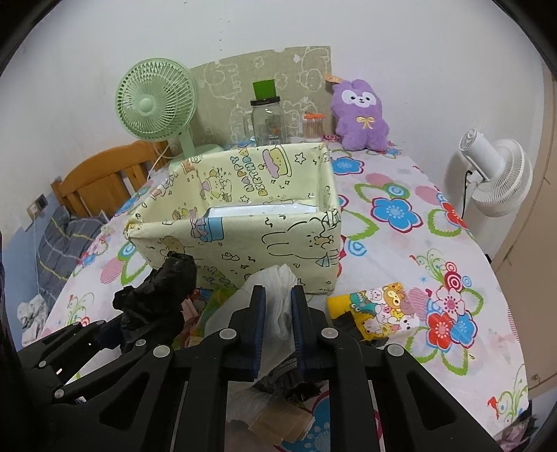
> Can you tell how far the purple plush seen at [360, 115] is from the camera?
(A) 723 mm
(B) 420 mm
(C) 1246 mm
(B)
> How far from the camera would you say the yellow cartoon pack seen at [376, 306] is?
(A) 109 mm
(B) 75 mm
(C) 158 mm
(C)
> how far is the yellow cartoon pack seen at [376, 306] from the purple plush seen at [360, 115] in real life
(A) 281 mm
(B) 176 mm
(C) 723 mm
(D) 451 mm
(D)
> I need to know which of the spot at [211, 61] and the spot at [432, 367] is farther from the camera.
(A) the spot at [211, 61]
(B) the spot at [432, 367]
(A)
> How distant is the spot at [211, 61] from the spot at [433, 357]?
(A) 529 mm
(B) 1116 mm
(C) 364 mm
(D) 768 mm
(D)
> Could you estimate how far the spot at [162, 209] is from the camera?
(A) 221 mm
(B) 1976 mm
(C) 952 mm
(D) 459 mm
(A)
